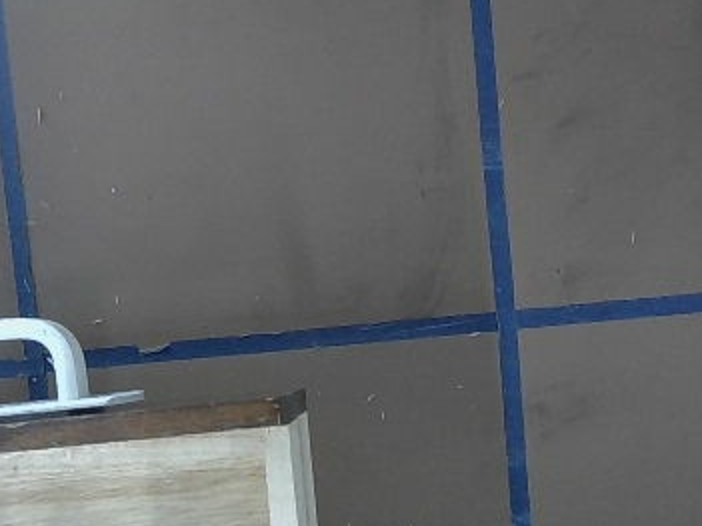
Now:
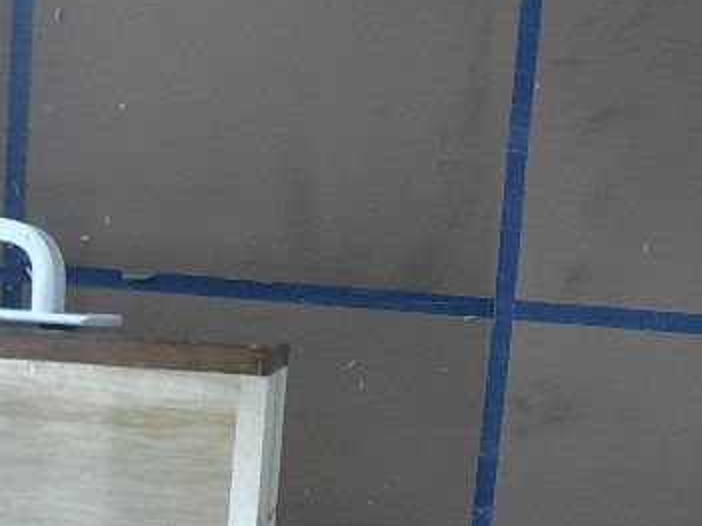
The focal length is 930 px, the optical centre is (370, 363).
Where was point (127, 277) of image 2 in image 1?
[143, 351]
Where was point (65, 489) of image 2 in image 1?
out of view
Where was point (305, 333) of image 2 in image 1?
[320, 375]
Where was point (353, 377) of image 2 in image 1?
[373, 409]
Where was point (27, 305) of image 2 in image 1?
[53, 394]
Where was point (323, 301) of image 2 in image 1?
[332, 342]
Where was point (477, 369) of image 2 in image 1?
[491, 382]
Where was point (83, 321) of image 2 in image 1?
[107, 401]
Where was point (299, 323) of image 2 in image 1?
[313, 367]
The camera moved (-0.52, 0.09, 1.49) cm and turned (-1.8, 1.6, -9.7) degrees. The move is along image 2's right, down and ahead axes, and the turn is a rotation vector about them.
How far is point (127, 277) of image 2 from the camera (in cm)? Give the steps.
Match in image 1: (143, 351)
Lens distortion: small
Without the rotation = (143, 351) rotated by (1.8, -1.6, 9.7) degrees = (123, 281)
Shift in x = 123 - 127 = -4 px, too small to triangulate
Depth ≈ 46.2 cm
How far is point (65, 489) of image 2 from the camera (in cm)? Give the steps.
Match in image 1: out of view, so can't triangulate
Depth ≈ 34.7 cm
